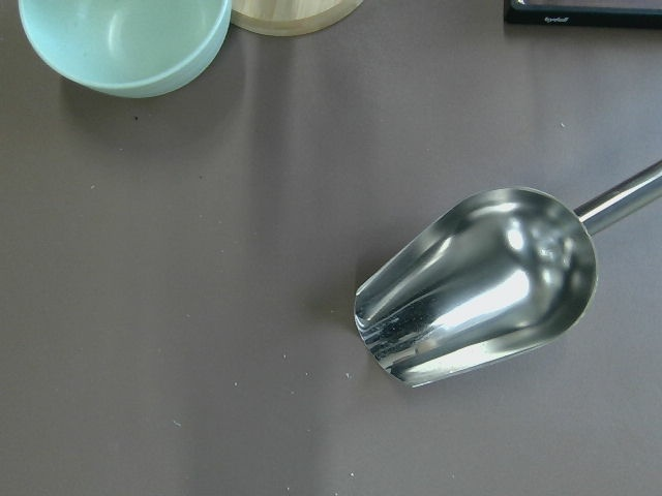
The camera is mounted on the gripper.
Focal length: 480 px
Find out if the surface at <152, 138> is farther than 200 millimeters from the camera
Yes
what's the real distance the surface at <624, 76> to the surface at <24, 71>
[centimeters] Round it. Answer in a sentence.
In the real scene, the surface at <624, 76> and the surface at <24, 71> are separated by 44 centimeters, point to point.
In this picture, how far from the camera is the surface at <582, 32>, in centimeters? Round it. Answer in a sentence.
The estimated depth of the surface at <582, 32> from the camera is 34 centimeters.
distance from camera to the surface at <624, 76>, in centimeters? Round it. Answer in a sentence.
The camera sees the surface at <624, 76> at a depth of 33 centimeters.
